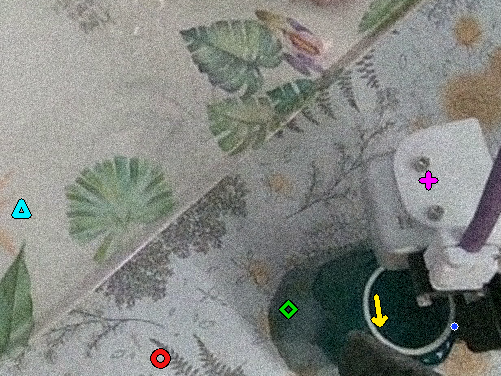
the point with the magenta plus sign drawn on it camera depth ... 24.4 cm.
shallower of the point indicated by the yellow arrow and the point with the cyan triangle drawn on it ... The point indicated by the yellow arrow.
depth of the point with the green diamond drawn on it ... 37.6 cm.
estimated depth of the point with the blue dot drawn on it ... 31.3 cm.
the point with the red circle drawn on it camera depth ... 38.8 cm.
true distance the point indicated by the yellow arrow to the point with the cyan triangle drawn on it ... 22.8 cm.
